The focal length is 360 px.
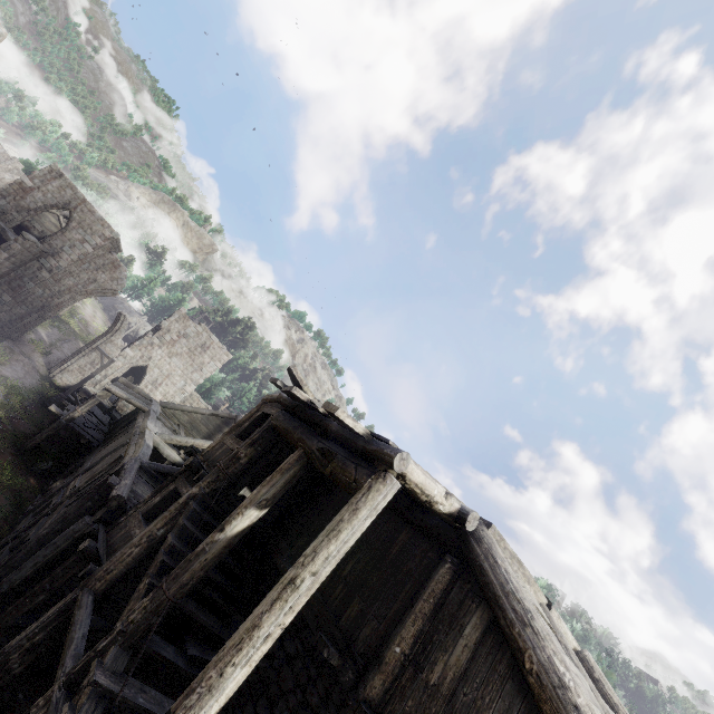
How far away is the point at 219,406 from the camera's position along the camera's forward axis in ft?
191

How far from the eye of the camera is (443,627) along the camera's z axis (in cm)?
523

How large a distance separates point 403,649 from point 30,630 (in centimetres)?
711

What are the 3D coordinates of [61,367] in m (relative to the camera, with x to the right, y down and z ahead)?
(-22.43, 0.81, 27.14)

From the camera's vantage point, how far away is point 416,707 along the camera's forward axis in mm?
4660

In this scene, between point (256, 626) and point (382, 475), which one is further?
point (382, 475)

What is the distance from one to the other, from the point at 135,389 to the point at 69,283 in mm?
11162

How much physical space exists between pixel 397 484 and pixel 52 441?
962 inches

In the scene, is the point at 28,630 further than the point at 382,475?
Yes

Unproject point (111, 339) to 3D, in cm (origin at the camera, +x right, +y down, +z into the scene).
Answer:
(-1981, -139, 2875)

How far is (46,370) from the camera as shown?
2688cm

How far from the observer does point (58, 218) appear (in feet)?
115

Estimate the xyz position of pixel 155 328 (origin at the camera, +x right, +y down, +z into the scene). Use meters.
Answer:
(-18.49, -2.61, 32.78)

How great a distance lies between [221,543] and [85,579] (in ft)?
12.0

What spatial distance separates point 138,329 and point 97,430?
47.1 m

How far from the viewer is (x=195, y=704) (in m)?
3.87

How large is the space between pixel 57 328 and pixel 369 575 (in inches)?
1661

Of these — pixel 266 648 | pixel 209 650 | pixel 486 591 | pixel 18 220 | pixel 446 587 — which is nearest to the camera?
pixel 266 648

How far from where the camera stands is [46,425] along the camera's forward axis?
21.7 meters

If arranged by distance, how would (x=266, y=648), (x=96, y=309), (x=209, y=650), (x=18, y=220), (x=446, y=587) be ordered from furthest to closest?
(x=96, y=309), (x=18, y=220), (x=209, y=650), (x=446, y=587), (x=266, y=648)

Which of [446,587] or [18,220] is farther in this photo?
[18,220]

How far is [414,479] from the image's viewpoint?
5371 millimetres

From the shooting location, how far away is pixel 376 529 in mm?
7305
